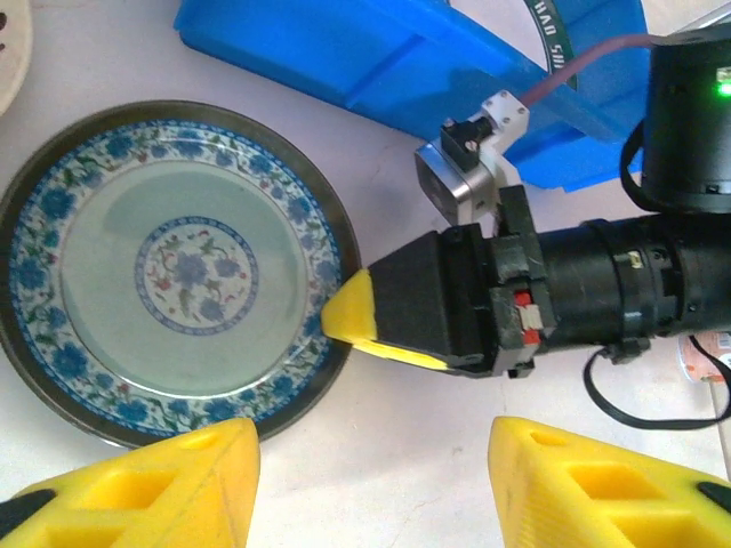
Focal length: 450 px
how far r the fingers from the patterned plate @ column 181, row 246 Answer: Around 14.0 cm
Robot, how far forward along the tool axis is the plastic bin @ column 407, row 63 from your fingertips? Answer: Around 16.9 cm
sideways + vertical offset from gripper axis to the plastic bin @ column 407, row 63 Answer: 1.7 cm right / 7.0 cm up
